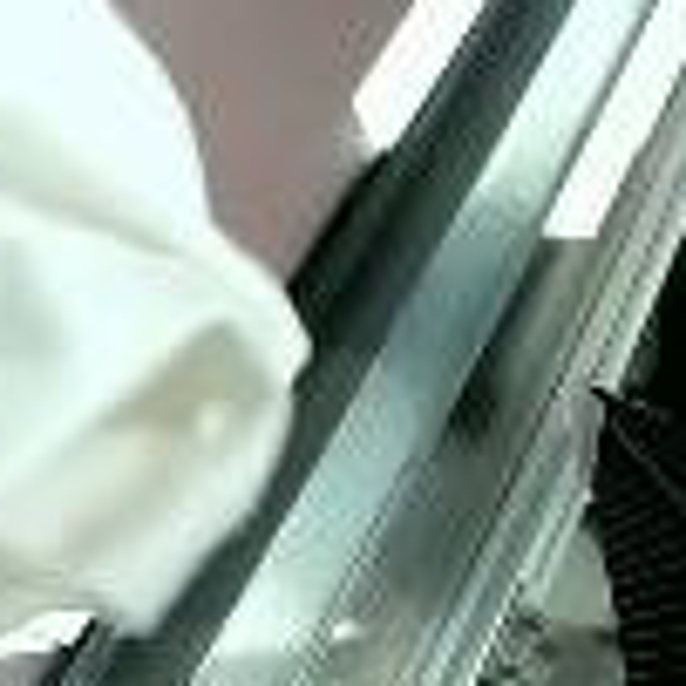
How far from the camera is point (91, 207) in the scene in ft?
1.44

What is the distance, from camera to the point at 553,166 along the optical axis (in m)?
0.63

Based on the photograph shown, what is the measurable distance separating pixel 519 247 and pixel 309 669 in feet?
0.60

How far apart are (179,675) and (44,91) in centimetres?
17.2

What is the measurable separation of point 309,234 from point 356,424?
0.212 feet

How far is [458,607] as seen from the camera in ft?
1.88

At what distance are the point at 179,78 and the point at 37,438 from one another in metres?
0.12

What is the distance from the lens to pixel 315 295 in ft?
1.78

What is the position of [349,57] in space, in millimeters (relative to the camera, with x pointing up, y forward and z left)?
(98, 555, -3)

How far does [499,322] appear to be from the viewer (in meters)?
0.61

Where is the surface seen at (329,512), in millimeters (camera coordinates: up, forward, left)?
(-53, 521, 4)

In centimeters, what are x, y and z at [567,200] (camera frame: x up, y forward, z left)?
(5.6, 64.6, -8.8)

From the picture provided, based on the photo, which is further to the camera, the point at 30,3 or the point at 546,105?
the point at 546,105

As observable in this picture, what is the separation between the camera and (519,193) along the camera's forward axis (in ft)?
2.01

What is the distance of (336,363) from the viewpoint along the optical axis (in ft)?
1.77

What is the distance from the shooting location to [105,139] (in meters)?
0.44

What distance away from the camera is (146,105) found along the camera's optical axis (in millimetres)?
463

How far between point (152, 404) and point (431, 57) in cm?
19.4

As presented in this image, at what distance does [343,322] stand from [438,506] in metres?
0.07

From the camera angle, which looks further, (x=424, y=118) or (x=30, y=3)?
(x=424, y=118)
